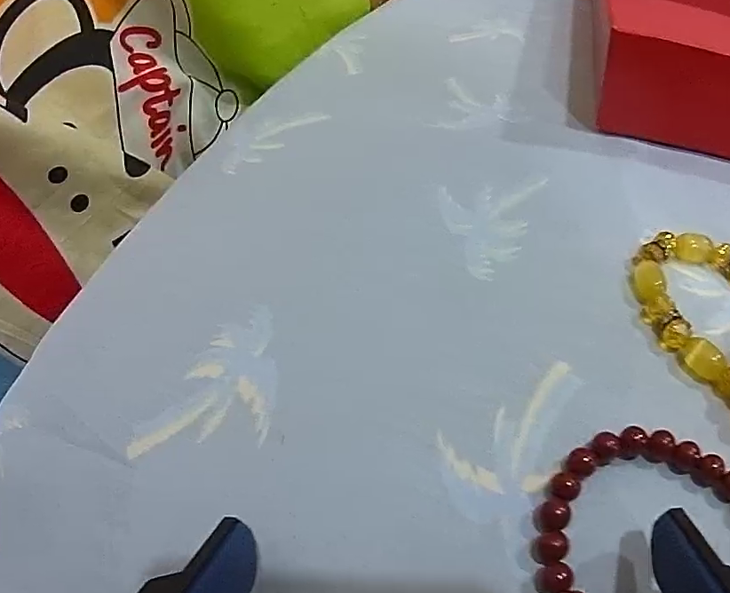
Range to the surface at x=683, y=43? 166 millimetres
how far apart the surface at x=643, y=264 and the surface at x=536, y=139 80 millimetres
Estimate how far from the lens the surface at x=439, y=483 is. 126 millimetres
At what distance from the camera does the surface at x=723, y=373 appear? 129 millimetres
